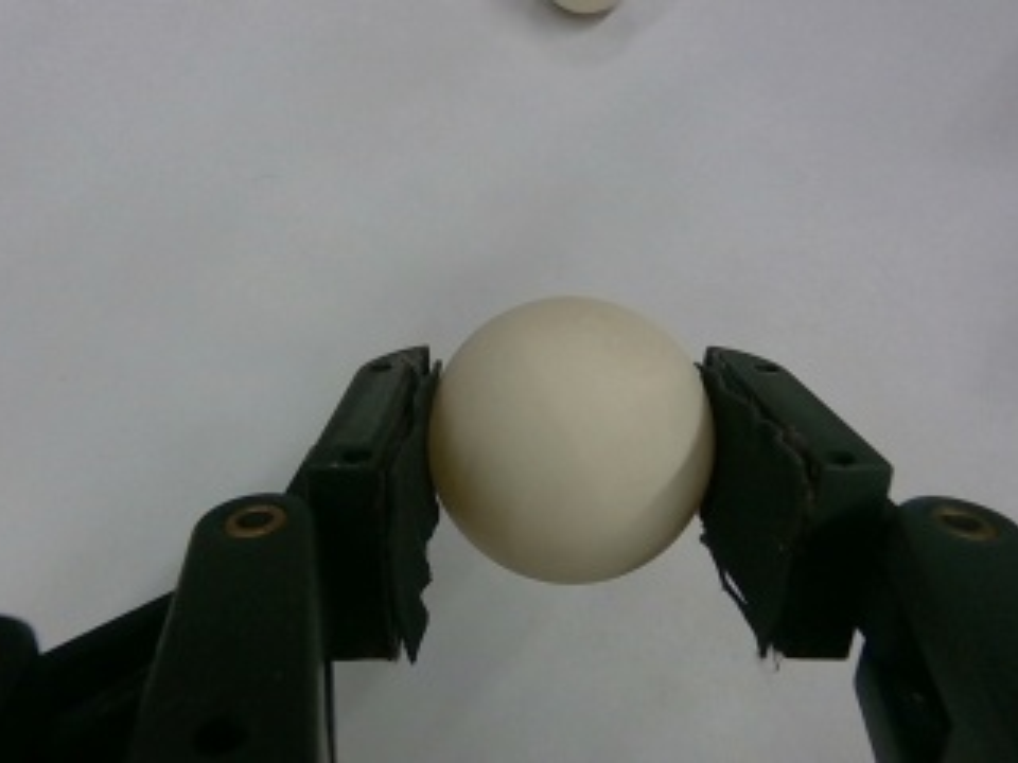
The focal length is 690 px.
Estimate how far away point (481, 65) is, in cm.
25.3
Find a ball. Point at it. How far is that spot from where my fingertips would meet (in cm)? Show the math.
Where the fingertips would meet: at (561, 428), depth ≈ 11.4 cm
Ball: at (571, 424), depth ≈ 7.5 cm
Forward = object depth - fingertip depth = 7.5 - 11.4 = -3.9 cm
Right of the fingertips ≈ -0.2 cm
Down from the fingertips ≈ -0.3 cm
Total distance = √(forward² + right² + down²) = √((-3.9)² + (-0.2)² + (-0.3)²) = 3.9 cm
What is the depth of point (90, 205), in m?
0.228
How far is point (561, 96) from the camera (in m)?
0.249
